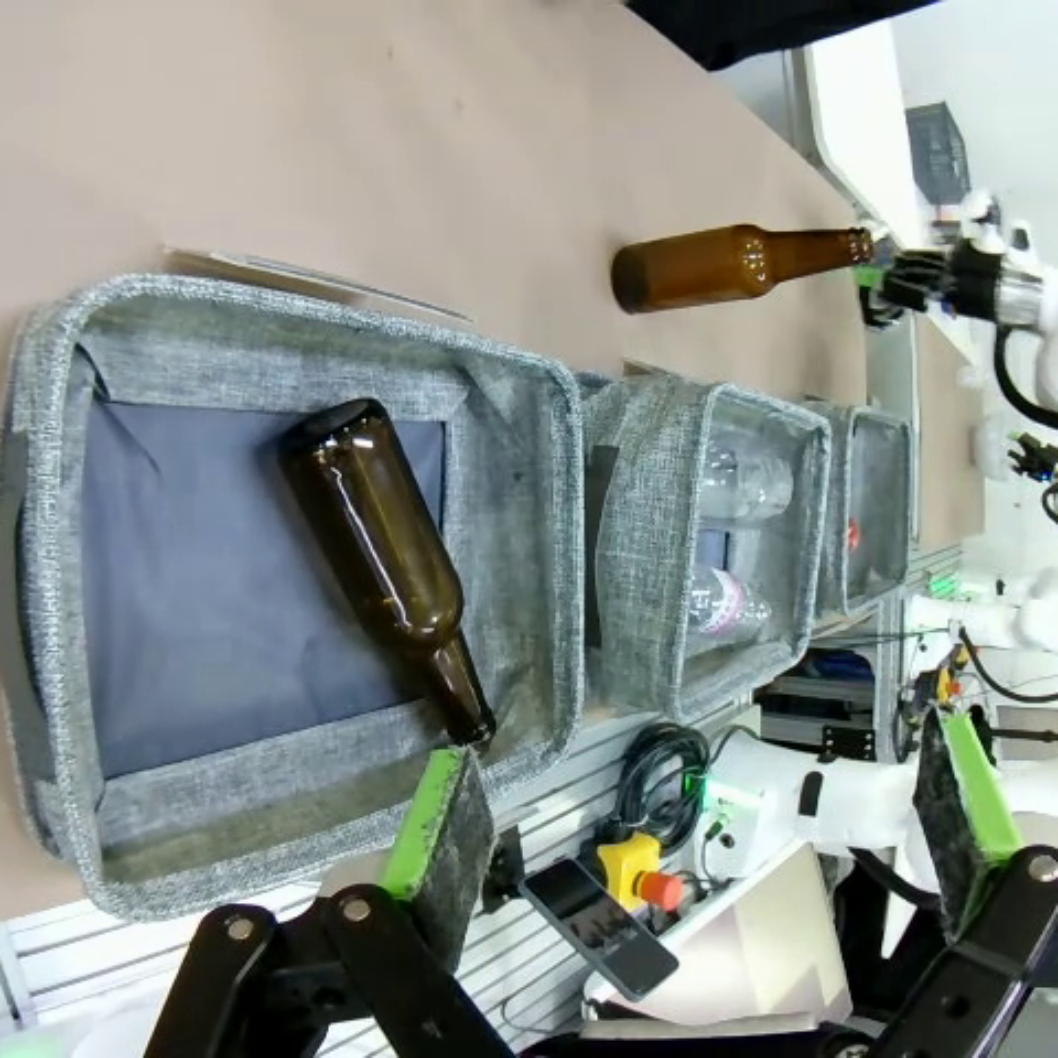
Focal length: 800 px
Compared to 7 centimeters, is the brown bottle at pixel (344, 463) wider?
No
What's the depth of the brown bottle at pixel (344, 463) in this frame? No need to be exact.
The depth is 35 centimeters.
